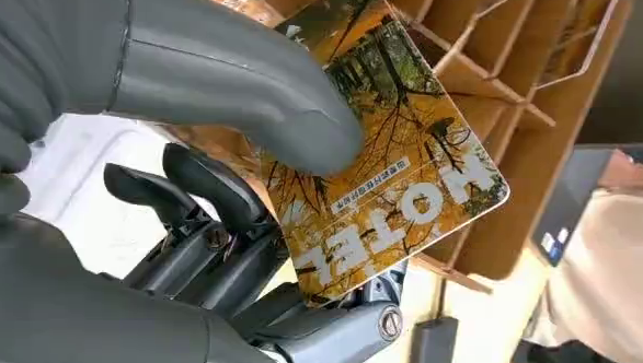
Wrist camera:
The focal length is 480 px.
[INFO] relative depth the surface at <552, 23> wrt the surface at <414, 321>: -16.0 cm
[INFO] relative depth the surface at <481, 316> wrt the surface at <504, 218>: 24.1 cm
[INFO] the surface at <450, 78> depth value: 26.4 cm
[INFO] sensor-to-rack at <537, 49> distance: 26.7 cm
